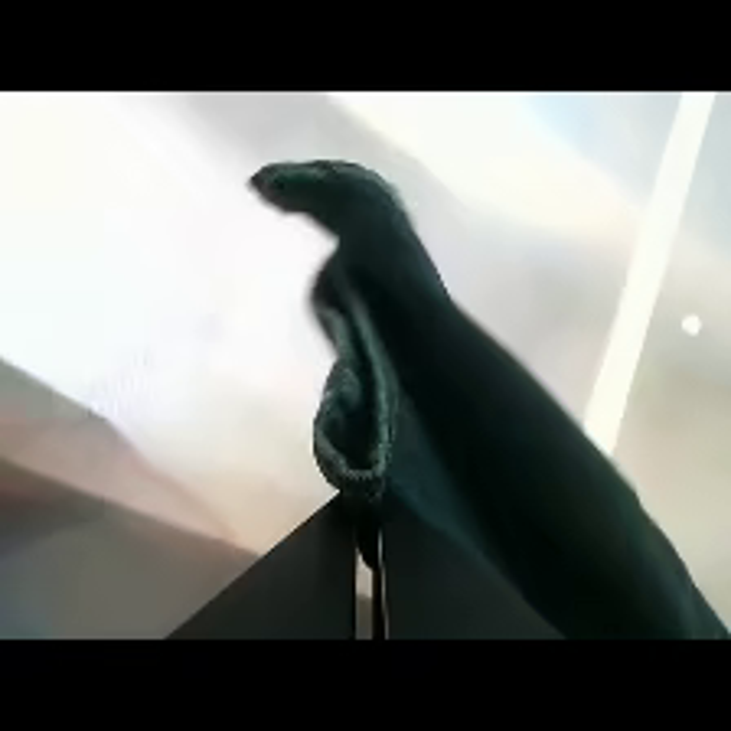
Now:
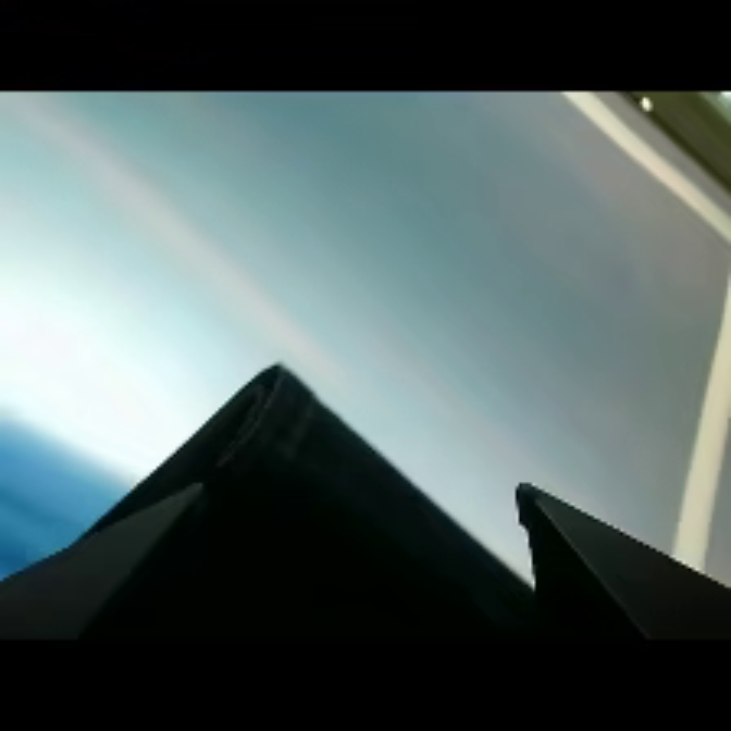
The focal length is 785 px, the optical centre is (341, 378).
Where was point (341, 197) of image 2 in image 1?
out of view
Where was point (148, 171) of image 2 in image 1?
out of view
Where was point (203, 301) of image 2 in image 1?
out of view
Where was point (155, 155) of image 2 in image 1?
out of view
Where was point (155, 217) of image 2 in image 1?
out of view
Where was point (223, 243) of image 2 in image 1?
out of view
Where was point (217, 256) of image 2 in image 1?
out of view
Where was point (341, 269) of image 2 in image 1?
out of view
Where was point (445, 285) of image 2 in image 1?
out of view
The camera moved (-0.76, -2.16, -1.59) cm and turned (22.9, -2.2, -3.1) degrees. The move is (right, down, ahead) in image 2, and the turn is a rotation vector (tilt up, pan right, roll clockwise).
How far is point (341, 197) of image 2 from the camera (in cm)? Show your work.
Same point in image 1: out of view, so can't triangulate
Depth by eye ≈ 33.6 cm
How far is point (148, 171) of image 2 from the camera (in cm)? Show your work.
Same point in image 1: out of view, so can't triangulate
Depth by eye ≈ 29.7 cm
